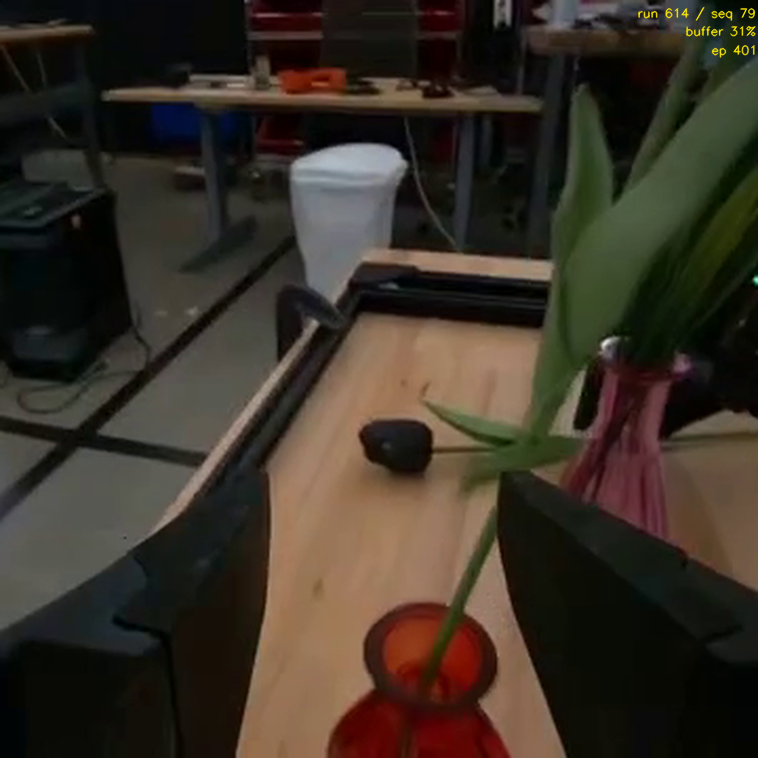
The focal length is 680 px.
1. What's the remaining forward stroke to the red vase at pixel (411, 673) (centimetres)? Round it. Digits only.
5
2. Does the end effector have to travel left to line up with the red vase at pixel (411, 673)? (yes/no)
no
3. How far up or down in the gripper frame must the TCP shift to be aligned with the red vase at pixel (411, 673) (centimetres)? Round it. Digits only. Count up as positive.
-8
